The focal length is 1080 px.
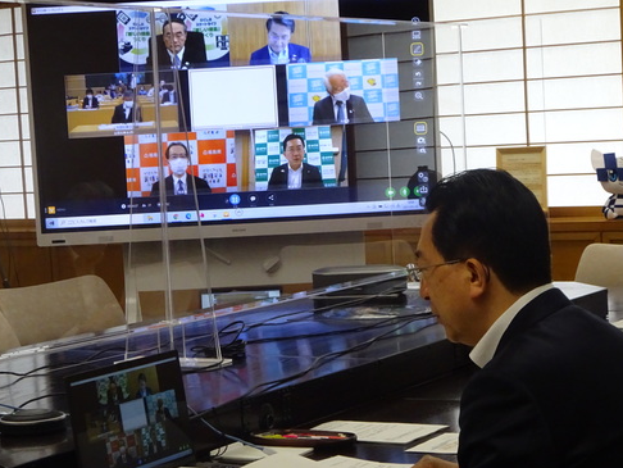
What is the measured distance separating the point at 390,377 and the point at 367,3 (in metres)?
1.54

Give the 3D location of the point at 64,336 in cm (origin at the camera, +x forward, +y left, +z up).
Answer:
(247, 56, -23)

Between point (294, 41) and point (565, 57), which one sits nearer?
point (294, 41)

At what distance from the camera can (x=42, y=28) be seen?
7.62 feet

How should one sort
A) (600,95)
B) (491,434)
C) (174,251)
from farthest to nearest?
1. (600,95)
2. (174,251)
3. (491,434)

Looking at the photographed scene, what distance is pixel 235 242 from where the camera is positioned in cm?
298

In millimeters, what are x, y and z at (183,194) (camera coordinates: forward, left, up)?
(2616, 306, 95)

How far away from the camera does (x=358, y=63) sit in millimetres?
3261

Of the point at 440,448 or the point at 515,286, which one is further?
the point at 440,448

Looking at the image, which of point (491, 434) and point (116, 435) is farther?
point (116, 435)

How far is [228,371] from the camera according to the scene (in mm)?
2461

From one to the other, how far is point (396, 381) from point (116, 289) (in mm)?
709

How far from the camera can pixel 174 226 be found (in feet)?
8.40

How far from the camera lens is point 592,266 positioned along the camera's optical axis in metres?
4.31

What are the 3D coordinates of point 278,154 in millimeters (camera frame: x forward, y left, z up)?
(3050, 92, 223)

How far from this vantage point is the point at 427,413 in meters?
2.36

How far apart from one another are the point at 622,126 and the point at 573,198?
0.45 meters

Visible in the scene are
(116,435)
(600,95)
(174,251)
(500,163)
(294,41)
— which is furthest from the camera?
(600,95)

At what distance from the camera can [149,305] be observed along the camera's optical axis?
2570 mm

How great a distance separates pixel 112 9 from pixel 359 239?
1176mm

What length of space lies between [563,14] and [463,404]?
453 centimetres

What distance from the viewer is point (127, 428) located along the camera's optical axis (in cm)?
186

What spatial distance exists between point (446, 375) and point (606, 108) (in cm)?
318
